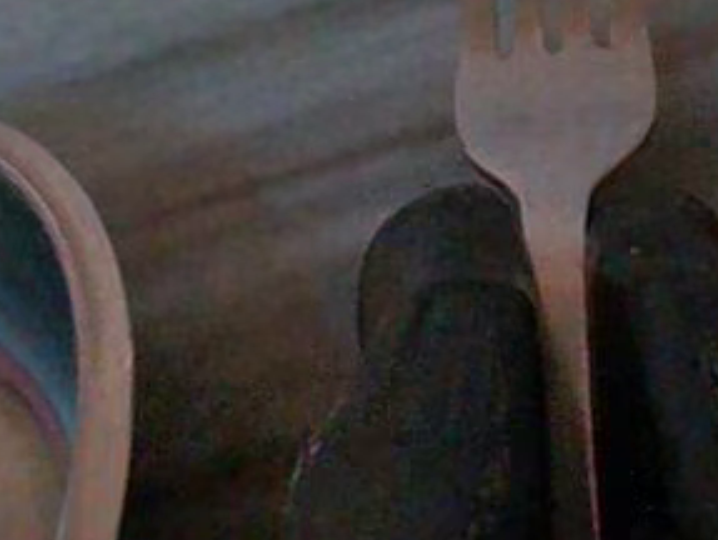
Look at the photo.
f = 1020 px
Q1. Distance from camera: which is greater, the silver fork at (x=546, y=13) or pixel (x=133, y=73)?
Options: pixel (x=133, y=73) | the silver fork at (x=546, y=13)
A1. pixel (x=133, y=73)

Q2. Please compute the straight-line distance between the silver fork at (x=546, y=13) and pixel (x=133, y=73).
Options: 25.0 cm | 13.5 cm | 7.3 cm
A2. 7.3 cm

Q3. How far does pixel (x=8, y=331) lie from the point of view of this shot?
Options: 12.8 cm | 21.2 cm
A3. 12.8 cm

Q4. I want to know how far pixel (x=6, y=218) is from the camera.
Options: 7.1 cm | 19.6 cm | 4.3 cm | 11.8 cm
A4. 11.8 cm

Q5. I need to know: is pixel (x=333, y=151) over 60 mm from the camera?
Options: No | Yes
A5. Yes

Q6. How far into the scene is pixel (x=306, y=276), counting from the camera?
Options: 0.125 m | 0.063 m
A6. 0.125 m

